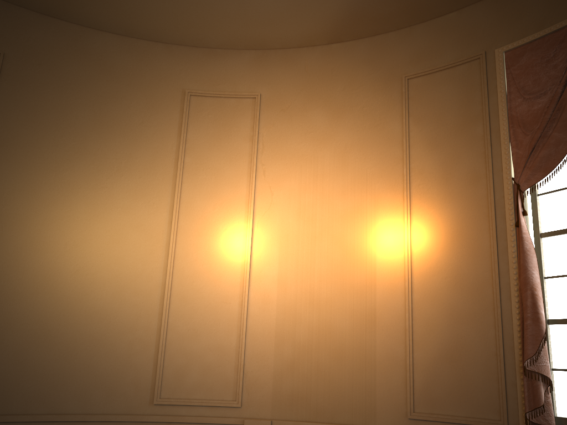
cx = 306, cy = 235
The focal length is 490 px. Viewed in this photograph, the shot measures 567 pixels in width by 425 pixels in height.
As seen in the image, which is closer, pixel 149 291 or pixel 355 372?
pixel 355 372

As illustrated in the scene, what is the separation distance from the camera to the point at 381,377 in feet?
12.3

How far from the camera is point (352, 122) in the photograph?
14.4 feet

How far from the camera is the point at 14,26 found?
4226 mm

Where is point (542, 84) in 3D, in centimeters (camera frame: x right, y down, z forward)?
(170, -108, 352)

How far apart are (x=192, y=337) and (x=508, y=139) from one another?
116 inches

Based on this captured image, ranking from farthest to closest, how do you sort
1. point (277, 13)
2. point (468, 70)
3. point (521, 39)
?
point (277, 13), point (468, 70), point (521, 39)

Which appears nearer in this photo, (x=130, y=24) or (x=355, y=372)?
(x=355, y=372)

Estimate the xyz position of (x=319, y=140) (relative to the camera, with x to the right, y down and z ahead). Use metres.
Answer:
(0.12, -0.86, 4.43)

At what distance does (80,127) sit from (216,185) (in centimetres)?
128

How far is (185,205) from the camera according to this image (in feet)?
14.4

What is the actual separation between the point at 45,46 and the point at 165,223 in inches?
74.4

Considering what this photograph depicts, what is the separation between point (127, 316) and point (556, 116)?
3.61m

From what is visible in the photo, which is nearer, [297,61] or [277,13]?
[277,13]

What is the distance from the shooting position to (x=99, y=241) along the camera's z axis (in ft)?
13.7

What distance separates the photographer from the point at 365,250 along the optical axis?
4.05m

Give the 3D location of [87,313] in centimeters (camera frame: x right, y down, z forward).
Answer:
(-178, 64, 401)

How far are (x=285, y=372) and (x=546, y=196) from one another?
241 cm

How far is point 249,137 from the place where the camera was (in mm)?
4549

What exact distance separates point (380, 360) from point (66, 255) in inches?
106

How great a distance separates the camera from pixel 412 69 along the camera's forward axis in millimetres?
4248

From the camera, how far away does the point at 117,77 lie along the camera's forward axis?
4.52m

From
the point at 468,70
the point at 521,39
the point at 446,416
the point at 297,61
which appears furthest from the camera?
the point at 297,61
